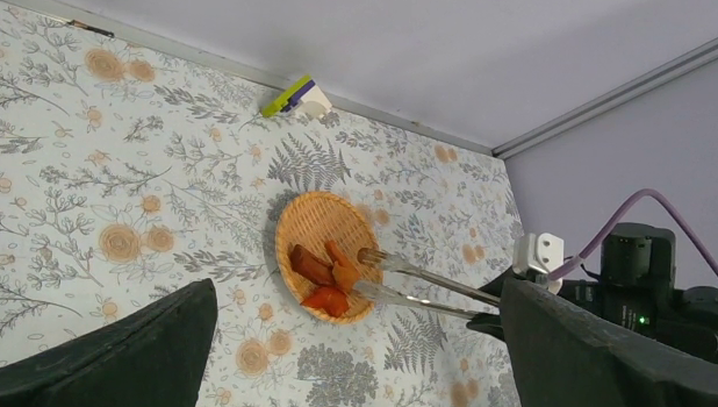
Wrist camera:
Estimate the camera's range to point (114,15).
Answer: Estimated at 581 mm.
What's the range from the camera to point (81,290)?
Answer: The depth is 451 mm.
How far off is point (81,290) from point (676,313)?
Answer: I'd say 577 mm.
Which sits closer to the camera, point (280,127) or point (587,316), in this frame?
Answer: That would be point (587,316).
So how far is point (587,316) from point (114,15)?
Answer: Close to 625 mm.
Work out how far point (676,313) is from the camera's viewpoint.
Answer: I'd say 493 mm.
